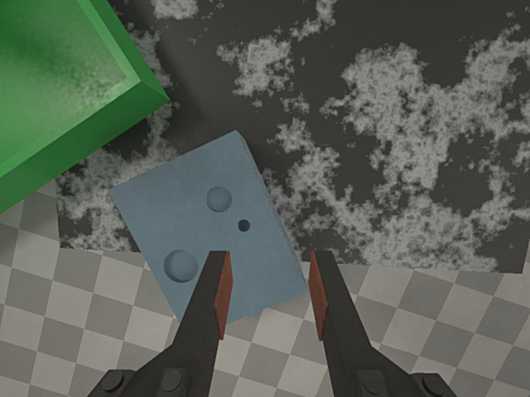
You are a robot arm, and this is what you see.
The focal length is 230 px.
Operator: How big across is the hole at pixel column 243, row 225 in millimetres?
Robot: 9
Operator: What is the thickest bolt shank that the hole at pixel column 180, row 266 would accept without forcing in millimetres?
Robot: 26
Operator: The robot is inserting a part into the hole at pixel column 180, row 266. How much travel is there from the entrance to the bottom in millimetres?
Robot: 5
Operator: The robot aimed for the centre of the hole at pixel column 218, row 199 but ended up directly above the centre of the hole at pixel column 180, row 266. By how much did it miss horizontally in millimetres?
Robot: 57
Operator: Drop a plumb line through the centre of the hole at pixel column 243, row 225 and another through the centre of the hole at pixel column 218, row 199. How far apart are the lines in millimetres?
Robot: 25
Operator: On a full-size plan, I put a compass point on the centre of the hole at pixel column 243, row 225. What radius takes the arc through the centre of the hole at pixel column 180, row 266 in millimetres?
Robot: 56
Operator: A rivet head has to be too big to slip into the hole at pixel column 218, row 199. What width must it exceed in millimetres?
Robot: 18
